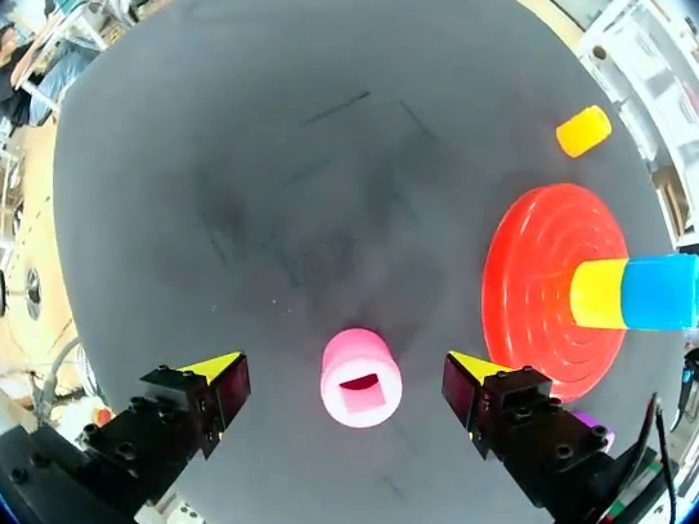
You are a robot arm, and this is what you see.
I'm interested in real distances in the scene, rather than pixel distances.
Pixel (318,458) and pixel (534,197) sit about 226 mm from each other.
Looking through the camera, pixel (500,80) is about 170 mm away.
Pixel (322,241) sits 159 mm from the camera.
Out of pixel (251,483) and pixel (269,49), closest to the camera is pixel (251,483).
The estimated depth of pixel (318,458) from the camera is 149 mm.
